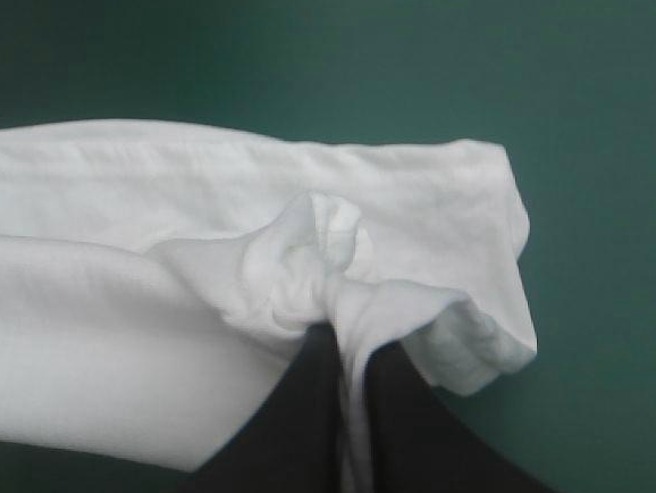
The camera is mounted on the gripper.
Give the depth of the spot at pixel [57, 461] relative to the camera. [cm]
approximately 28.0 centimetres
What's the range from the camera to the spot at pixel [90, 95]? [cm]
approximately 29.4 centimetres
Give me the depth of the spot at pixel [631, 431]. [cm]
approximately 24.8 centimetres
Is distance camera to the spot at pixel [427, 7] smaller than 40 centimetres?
yes
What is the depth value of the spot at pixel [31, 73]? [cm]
approximately 29.9 centimetres
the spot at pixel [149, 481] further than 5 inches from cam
yes
